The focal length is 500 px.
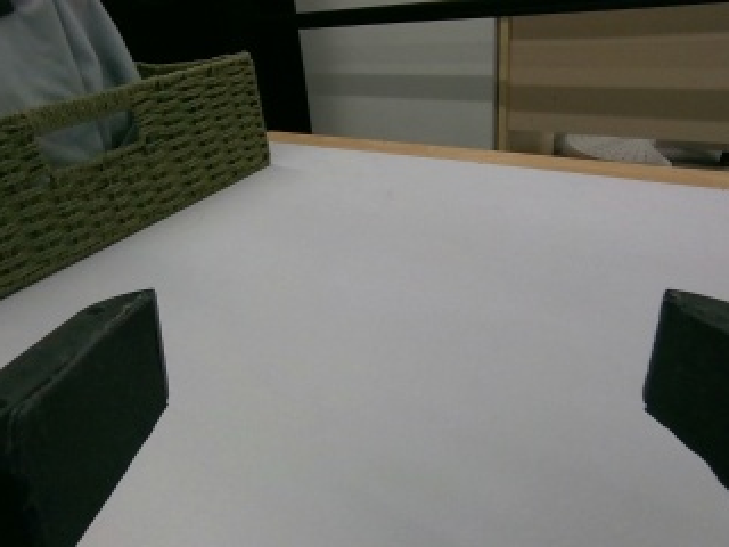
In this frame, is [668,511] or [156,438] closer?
[668,511]

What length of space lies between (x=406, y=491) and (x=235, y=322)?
6.16 inches

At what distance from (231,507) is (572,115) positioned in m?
1.493

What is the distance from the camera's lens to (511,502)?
0.183 meters

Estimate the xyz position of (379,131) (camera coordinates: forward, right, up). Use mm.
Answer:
(1738, 51, 500)

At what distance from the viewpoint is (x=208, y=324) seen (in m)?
0.305

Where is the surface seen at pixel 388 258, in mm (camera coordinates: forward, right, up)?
(351, 17, 10)

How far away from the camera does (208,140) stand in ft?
1.587

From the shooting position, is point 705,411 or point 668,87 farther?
point 668,87

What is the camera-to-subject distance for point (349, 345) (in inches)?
10.74

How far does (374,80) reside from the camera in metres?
1.659

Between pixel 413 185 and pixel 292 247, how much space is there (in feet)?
0.469

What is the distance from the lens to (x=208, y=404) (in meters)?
0.244

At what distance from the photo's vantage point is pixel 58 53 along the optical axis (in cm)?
37.9

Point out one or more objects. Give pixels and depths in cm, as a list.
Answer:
- cloth [1, 55]: 35.1 cm
- basket [23, 217]: 36.3 cm

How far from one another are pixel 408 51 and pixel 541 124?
0.469m

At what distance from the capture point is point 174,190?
0.464 meters

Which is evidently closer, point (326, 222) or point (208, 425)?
point (208, 425)
